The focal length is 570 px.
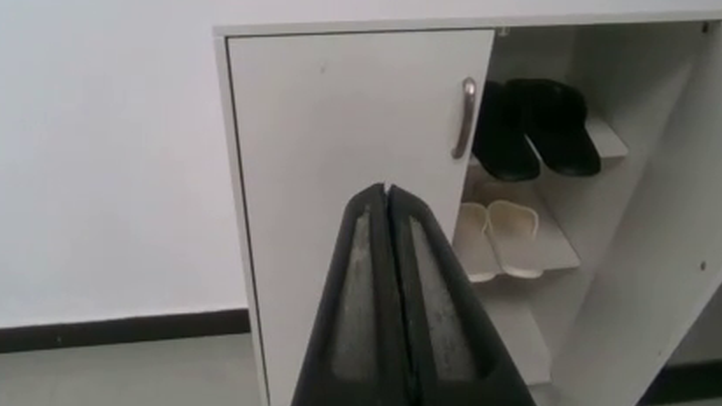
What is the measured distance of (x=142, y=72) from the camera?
0.771m

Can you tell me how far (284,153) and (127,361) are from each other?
0.728 meters

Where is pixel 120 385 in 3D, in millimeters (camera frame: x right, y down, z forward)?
(-446, 339, 1030)

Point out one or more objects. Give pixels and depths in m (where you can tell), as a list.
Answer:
- black slippers (544, 126): 0.749 m
- white slippers (503, 240): 0.880 m
- open door (693, 240)

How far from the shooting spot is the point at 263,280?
25.80 inches

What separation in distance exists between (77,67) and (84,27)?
0.058 meters

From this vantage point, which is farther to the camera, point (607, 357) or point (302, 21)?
point (607, 357)

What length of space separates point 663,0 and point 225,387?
90.0cm

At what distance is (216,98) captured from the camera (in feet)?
2.661

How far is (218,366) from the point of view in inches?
42.21

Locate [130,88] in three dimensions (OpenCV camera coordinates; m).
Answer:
(-0.316, -0.157, 0.782)

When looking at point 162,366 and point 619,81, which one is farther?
point 162,366

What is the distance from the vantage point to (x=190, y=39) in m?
0.752

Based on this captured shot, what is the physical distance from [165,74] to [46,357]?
0.644 metres

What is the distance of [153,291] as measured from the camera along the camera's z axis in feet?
3.405

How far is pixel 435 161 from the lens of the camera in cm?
59.6

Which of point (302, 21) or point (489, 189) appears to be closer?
point (302, 21)

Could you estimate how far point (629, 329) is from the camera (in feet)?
2.511
